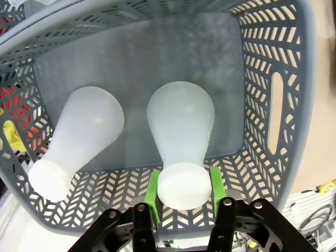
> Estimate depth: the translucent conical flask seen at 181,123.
16.8 cm.
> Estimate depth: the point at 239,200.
11.1 cm.
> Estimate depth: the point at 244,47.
20.1 cm.
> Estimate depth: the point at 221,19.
18.9 cm.
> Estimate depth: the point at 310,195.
54.6 cm.
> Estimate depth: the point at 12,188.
16.5 cm.
